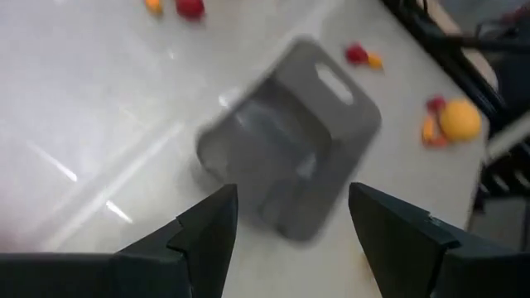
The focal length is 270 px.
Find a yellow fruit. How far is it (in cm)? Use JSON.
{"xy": [459, 117], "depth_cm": 45.4}
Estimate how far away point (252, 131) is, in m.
0.330
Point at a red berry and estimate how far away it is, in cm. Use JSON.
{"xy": [356, 53], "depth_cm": 42.6}
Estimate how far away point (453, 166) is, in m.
0.478
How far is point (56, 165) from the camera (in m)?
0.242
